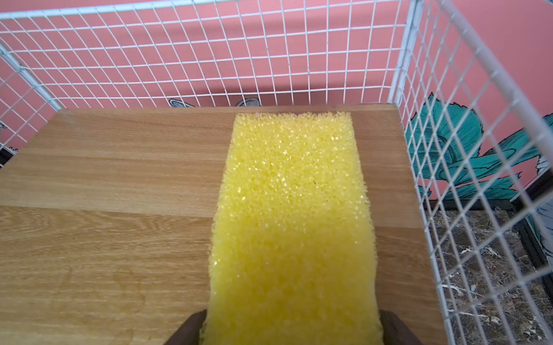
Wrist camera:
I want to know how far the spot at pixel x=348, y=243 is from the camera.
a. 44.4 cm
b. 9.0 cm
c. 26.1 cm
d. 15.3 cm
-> b
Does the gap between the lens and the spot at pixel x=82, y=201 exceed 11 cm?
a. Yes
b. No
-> a
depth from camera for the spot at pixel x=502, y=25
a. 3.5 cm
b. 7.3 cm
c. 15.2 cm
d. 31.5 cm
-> d
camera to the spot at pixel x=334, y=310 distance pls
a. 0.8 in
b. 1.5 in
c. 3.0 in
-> c
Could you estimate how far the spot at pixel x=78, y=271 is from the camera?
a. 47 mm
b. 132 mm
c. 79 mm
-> b
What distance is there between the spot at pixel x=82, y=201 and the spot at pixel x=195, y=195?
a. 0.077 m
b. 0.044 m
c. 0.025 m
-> a
